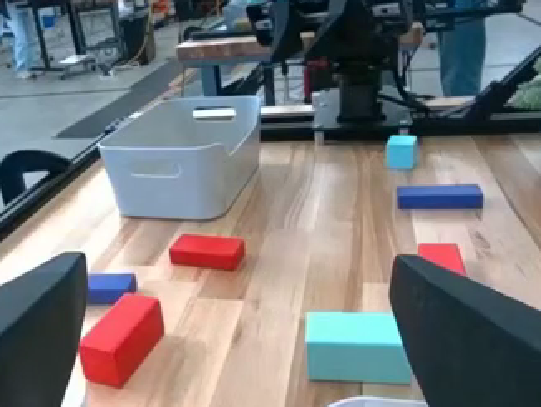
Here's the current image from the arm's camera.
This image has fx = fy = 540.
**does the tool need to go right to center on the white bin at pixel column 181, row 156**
No.

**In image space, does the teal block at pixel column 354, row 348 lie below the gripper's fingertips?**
Yes.

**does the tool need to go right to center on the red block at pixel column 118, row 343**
No.

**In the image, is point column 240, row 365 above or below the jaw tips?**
Below.

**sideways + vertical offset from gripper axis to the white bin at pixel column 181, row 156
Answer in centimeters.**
3cm left, 10cm down.

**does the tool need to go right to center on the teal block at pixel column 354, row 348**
Yes.

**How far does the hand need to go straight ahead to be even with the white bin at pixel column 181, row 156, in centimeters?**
41cm.

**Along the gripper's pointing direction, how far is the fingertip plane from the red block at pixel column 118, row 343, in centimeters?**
19cm.

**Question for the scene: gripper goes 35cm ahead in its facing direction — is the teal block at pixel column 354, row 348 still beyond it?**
No.

